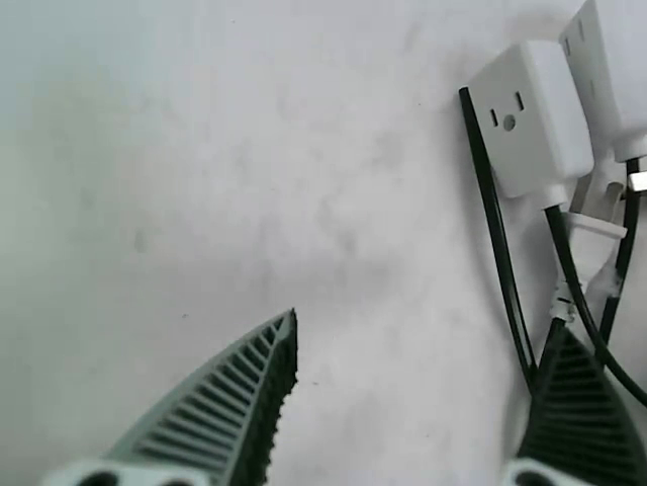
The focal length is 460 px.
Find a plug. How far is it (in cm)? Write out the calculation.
Pixel: (531, 118)
Endpoints: (508, 48), (558, 204)
Size in pixels = √((558 − 508)² + (204 − 48)²) = 164 px
Real size ≈ 5.1 cm
Depth = focal length × real size / size in pixels = 460 × 5.1 / 164 = 14.3 cm
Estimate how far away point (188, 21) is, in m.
0.171
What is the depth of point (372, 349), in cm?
15.9
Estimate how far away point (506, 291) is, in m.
0.153
